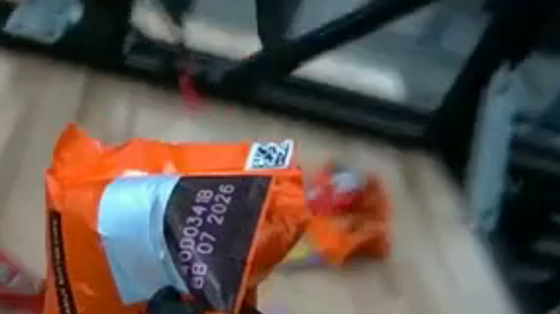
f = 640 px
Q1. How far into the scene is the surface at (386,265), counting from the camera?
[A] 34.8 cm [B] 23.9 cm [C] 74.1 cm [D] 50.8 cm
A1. D

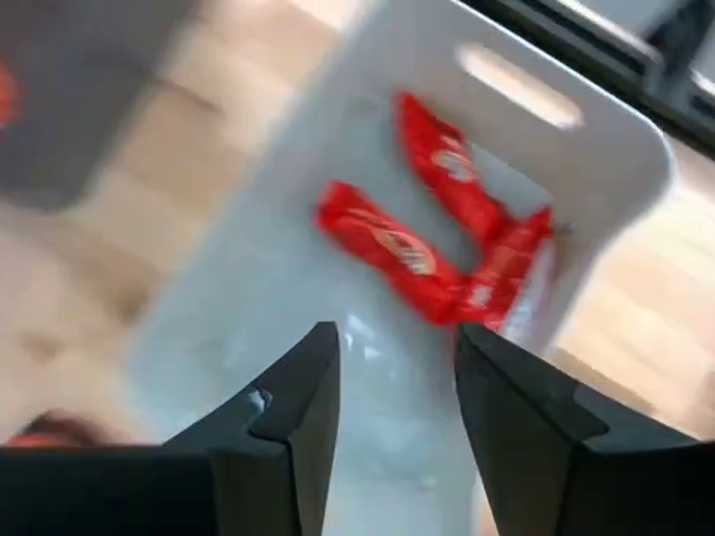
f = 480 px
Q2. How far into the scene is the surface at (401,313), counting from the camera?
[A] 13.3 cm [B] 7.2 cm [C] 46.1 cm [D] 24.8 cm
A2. D

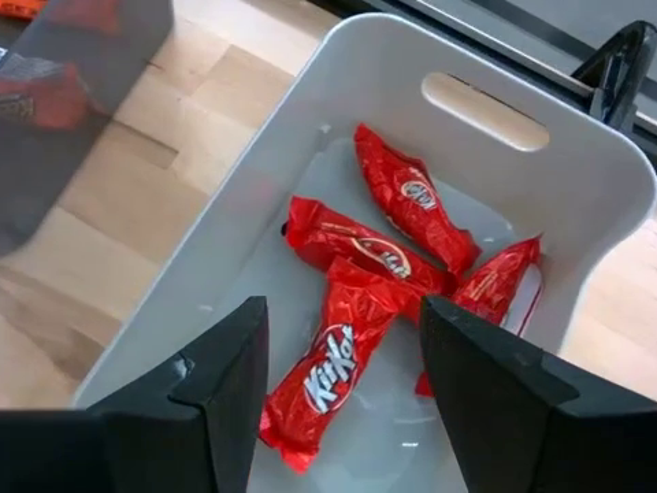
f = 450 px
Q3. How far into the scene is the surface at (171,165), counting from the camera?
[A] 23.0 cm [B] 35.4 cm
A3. A

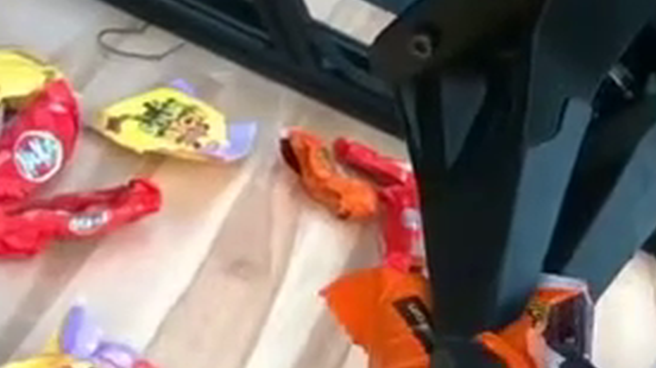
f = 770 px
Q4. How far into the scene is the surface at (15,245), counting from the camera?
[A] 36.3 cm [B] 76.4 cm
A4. A

